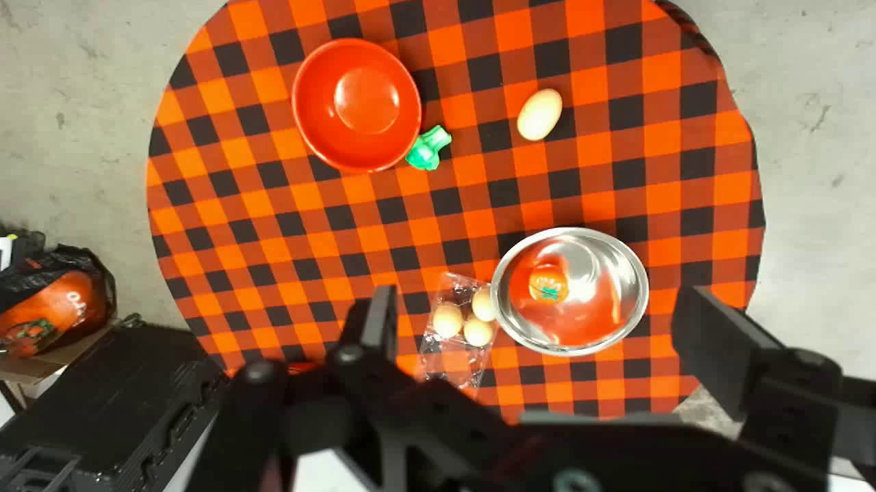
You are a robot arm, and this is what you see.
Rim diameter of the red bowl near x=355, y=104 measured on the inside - 14.7 centimeters
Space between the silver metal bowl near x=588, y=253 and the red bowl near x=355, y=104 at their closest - 18.5 centimeters
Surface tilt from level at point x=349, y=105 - 3°
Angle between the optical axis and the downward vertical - 29°
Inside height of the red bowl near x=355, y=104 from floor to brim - 5.2 centimeters
